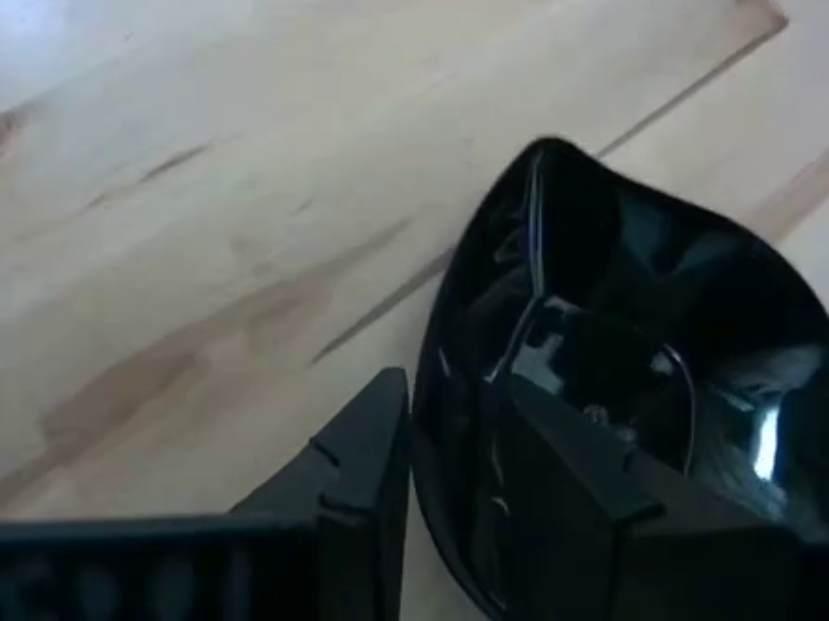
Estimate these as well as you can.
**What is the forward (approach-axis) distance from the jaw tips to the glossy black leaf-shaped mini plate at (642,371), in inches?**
0.4in.

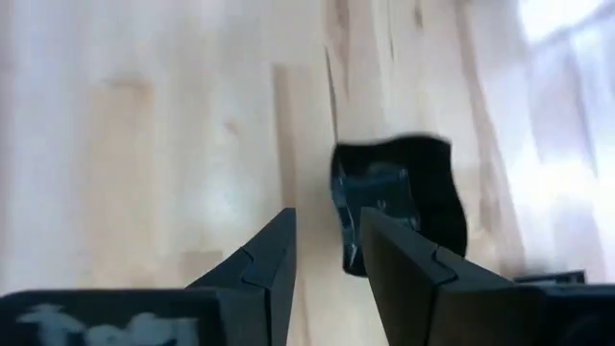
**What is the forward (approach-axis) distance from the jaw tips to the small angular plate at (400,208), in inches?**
4.1in.

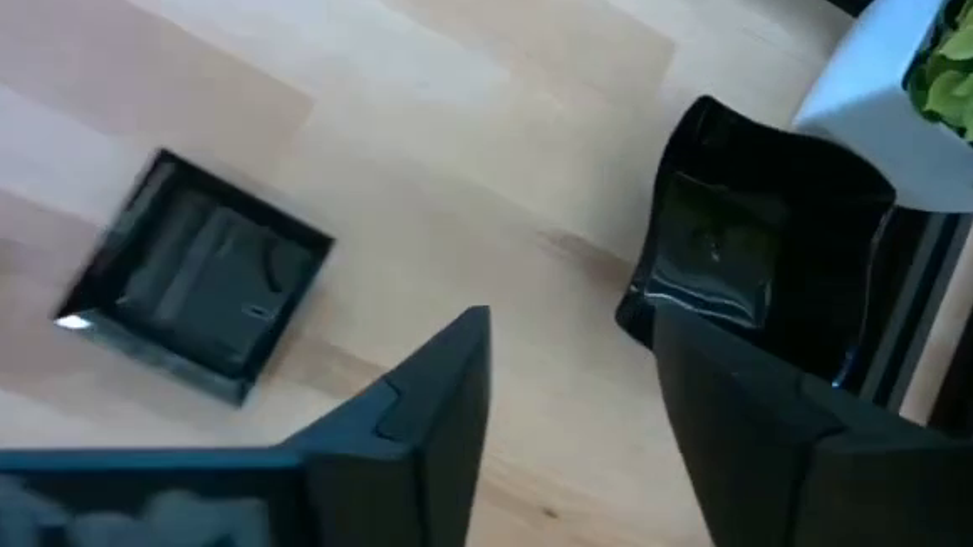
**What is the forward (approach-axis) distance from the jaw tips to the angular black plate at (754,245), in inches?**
4.3in.

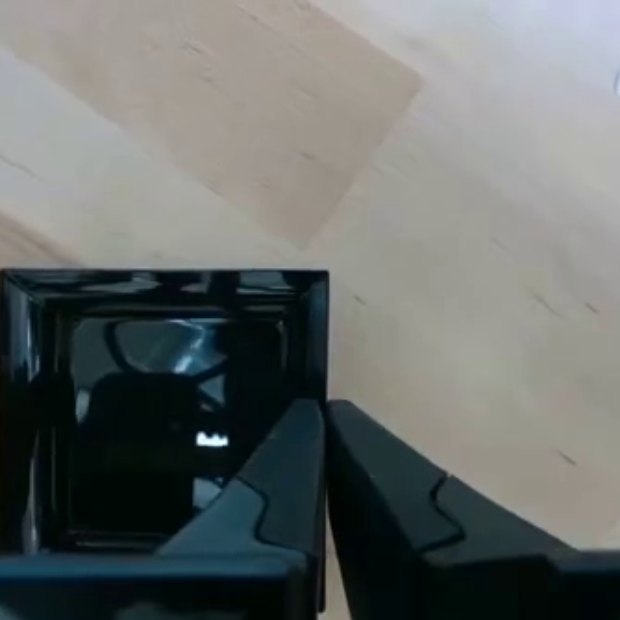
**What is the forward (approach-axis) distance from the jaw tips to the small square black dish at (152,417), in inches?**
0.4in.

